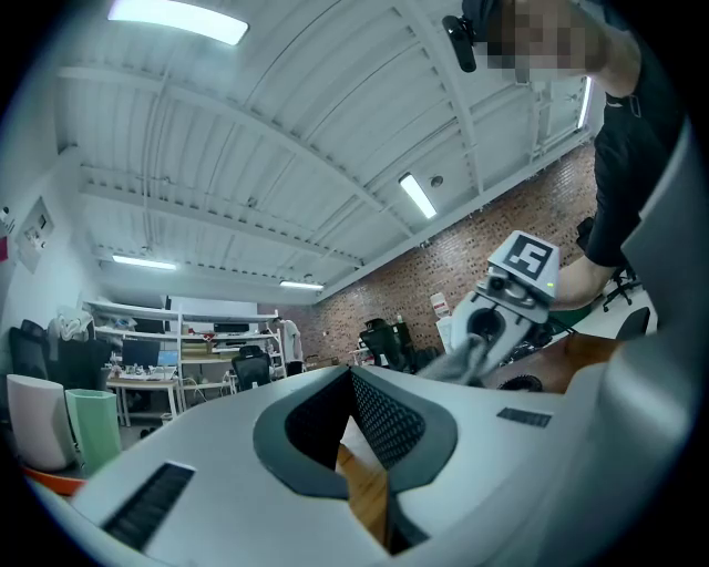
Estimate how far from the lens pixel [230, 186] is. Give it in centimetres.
~161.6 centimetres.
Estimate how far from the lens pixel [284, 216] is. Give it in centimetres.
~236.0 centimetres.
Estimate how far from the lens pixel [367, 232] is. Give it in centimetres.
~323.8 centimetres.
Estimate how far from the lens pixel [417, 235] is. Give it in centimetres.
~345.9 centimetres.
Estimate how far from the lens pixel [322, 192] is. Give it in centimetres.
~214.5 centimetres.
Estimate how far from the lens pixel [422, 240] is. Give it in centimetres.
~338.3 centimetres.
